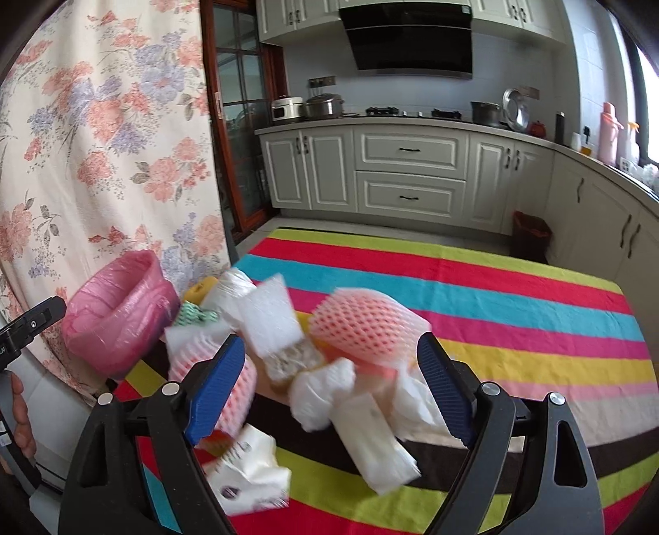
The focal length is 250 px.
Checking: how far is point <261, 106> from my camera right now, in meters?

1.897 m

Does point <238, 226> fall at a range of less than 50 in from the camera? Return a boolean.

False

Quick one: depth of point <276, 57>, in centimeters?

169.6 cm

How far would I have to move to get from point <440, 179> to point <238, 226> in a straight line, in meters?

1.600 m

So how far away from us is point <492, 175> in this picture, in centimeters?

124.9 cm

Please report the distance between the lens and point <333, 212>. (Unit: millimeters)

1925 mm

